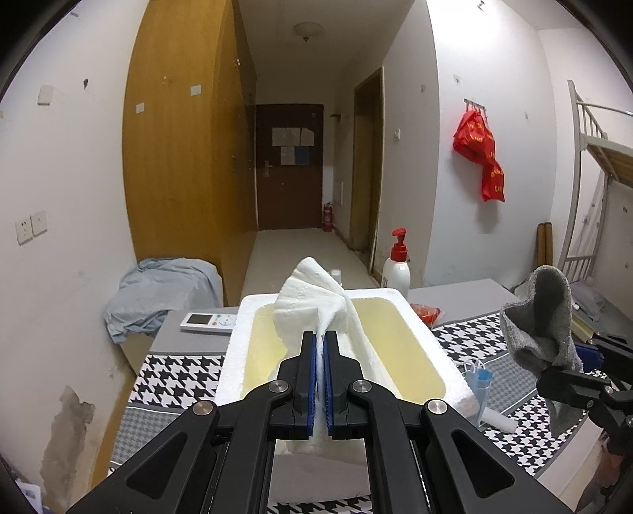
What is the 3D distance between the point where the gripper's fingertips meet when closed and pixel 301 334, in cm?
1.0

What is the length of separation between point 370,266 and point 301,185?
2.010 meters

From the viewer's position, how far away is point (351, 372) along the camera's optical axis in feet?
0.293

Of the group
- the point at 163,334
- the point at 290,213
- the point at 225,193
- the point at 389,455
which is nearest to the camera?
the point at 389,455

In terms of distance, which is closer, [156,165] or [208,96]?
[208,96]

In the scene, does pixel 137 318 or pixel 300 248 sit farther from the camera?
pixel 300 248

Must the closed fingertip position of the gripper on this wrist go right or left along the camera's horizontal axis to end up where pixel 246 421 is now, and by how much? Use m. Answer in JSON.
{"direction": "left", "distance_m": 0.021}

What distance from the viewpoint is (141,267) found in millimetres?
1211

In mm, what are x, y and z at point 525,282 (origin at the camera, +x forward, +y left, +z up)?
(1578, -1831, -62)

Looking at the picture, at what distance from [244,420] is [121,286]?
1.459m

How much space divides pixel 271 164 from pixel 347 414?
3885mm

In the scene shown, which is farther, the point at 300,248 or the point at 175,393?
the point at 300,248

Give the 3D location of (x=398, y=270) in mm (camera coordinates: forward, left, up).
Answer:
(381, -129, 7)

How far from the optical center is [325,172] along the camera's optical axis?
3.645 meters

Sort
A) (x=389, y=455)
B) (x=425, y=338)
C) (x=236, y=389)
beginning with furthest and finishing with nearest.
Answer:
(x=425, y=338) → (x=236, y=389) → (x=389, y=455)

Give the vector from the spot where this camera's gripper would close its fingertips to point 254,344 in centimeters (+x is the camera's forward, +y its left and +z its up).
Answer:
(7.7, 5.7, -2.7)

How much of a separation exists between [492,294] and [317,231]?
340.2 centimetres

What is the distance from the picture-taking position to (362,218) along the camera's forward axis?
112.79 inches

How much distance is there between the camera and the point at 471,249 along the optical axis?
1.485 metres

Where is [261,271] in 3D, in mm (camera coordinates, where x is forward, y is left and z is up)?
(2482, 590, 38)

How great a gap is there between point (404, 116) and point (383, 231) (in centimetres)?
101.9

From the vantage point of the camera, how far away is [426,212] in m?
1.403

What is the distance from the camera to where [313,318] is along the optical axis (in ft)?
0.451

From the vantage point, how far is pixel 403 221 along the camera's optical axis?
1.714m

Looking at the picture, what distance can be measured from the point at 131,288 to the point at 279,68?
3.512 metres

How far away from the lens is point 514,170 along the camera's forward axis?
1.269 m

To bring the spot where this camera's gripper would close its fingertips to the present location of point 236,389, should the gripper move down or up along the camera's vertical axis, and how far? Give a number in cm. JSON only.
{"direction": "down", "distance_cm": 4.2}
